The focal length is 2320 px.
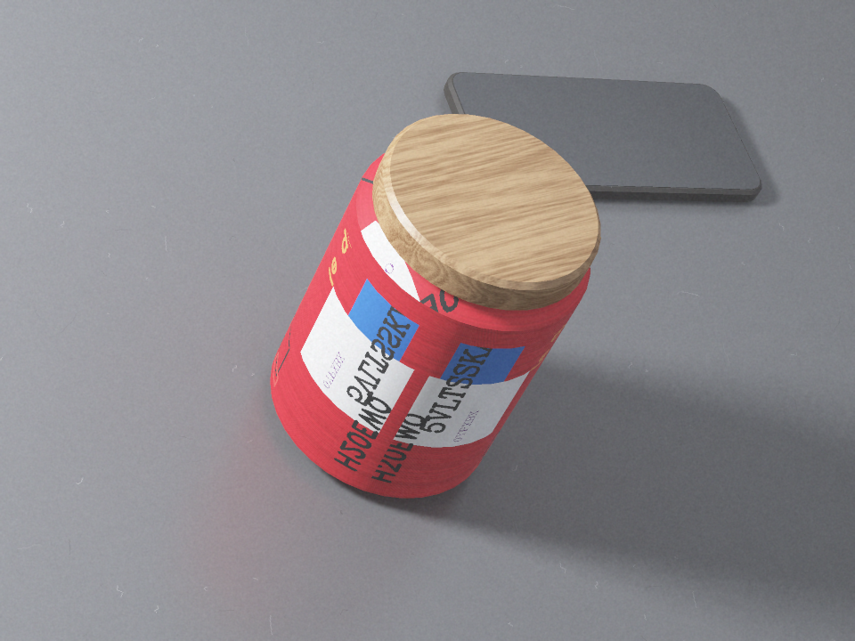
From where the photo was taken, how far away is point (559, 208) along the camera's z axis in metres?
0.823

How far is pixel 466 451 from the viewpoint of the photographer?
33.97 inches

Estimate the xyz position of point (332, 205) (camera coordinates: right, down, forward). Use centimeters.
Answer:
(-4.0, -4.8, 97.0)

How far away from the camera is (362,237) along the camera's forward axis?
808 millimetres

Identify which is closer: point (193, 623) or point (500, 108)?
point (193, 623)

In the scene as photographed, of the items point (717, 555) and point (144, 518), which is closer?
point (144, 518)

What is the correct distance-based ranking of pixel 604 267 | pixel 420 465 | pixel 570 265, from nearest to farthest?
pixel 570 265, pixel 420 465, pixel 604 267

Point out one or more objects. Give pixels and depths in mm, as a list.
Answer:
- jar (435, 304): 797 mm

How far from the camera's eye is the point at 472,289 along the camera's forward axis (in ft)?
2.596

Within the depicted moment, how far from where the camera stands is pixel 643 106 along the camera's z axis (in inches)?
42.21

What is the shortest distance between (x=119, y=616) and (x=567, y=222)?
209mm

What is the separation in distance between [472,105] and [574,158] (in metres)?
0.051

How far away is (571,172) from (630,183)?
200 millimetres

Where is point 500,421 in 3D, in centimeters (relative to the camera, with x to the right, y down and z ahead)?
(2.7, 3.8, 86.3)

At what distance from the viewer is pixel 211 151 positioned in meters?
0.965

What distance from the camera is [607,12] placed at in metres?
1.123

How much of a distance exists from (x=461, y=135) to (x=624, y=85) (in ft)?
0.865

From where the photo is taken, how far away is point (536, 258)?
802mm
